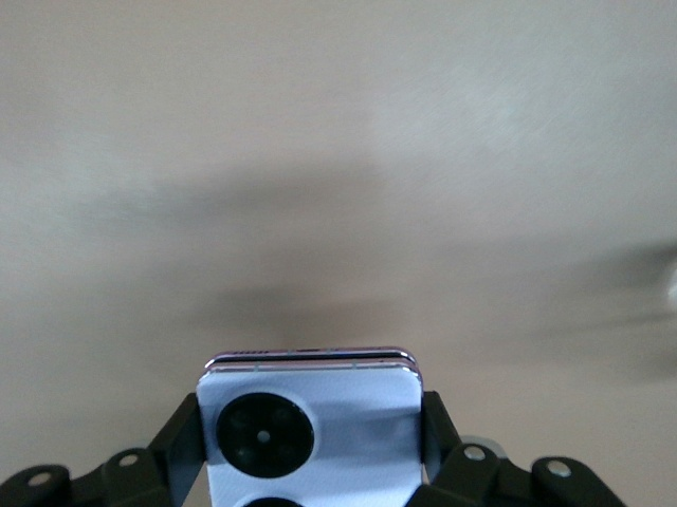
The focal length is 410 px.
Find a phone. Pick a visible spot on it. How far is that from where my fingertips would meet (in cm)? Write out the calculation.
Where the fingertips would meet: at (314, 404), depth: about 16.4 cm
Phone: at (310, 424), depth: about 14.1 cm
Forward = object depth - fingertip depth = 14.1 - 16.4 = -2.3 cm
Right of the fingertips: about 0.0 cm
Down from the fingertips: about -0.1 cm
Distance = sqrt(forward^2 + right^2 + down^2) = sqrt((-2.3)^2 + 0.0^2 + (-0.1)^2) = 2.3 cm
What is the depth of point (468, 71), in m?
0.255
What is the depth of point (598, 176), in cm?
26.2
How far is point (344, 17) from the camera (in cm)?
25.4
